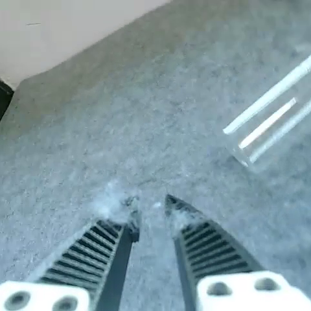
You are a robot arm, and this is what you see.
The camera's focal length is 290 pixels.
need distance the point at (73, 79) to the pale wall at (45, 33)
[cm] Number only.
10.5
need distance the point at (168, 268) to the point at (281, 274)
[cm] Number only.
7.4
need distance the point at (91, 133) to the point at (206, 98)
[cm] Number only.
15.1
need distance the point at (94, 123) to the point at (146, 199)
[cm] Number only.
15.3
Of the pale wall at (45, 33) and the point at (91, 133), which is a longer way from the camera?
pale wall at (45, 33)
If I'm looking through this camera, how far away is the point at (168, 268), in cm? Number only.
20.3
